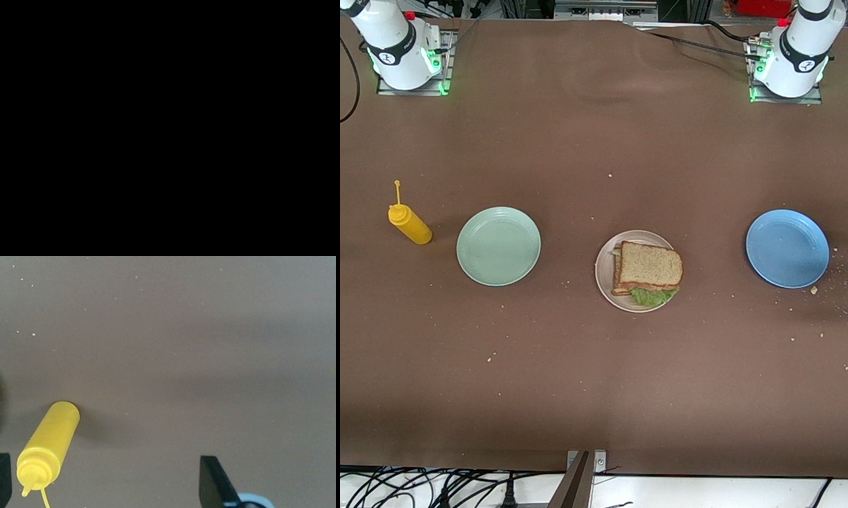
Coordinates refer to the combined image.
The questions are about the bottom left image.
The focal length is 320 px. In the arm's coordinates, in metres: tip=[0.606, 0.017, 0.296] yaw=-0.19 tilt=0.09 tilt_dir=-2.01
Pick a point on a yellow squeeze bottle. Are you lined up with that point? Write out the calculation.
Yellow squeeze bottle: at (51, 446)
Where the gripper would land: (124, 345)
Gap right in the picture ~ -0.081 m
Gap up in the picture ~ -0.092 m
Picture right, in the arm's axes = (cos(yaw), sin(yaw)) = (cos(-0.19), sin(-0.19)) = (0.982, -0.189)
Picture up, in the arm's axes = (-sin(yaw), cos(yaw)) = (0.189, 0.982)
Move = gap right * picture right + gap up * picture up = -0.081 * (0.982, -0.189) + (-0.092) * (0.189, 0.982) = (-0.097, -0.075) m
Target = tip + move = (0.606, 0.017) + (-0.097, -0.075) = (0.509, -0.058) m
Distance to move = sqrt((-0.097)**2 + (-0.075)**2) = 0.123 m
Lined up (within 0.02 m)? 0.123 >= 0.02, so no
